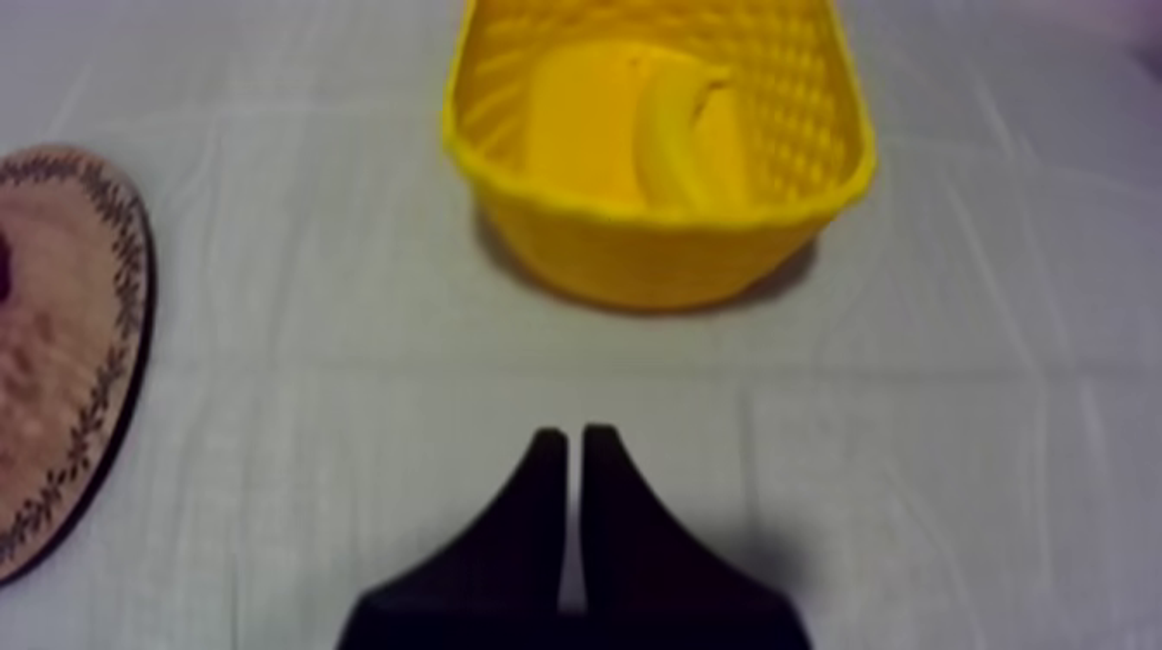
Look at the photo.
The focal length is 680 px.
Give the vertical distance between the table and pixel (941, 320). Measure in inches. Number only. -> 0.0
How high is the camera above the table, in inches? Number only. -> 11.5
